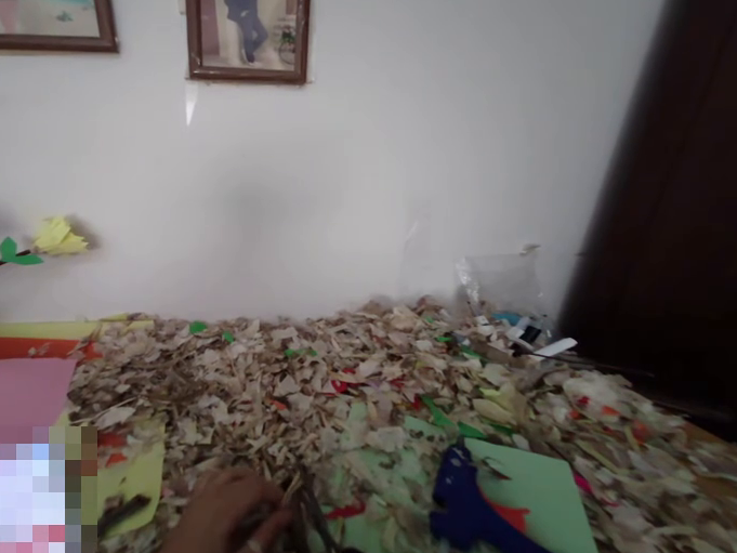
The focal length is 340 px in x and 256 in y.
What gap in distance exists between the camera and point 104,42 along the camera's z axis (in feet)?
0.90

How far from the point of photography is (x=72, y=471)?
393mm

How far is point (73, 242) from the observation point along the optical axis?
0.34 metres

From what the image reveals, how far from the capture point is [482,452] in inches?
18.68

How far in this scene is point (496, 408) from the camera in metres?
0.50

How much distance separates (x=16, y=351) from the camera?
391 millimetres

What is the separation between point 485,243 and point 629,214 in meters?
0.22

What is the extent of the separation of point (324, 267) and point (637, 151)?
0.54 meters

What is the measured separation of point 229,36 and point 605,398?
76.3 cm

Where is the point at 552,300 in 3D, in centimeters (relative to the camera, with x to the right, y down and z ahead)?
(33.0, 4.7, 82.3)

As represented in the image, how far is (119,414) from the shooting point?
0.35 meters

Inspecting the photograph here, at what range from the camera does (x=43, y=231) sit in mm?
334

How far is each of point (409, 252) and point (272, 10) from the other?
50.8cm

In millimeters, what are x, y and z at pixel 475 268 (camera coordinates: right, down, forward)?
(179, -26, 714)

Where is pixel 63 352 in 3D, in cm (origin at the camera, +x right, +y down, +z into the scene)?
(-43.4, 15.5, 42.3)

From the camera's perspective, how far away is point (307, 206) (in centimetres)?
55.3
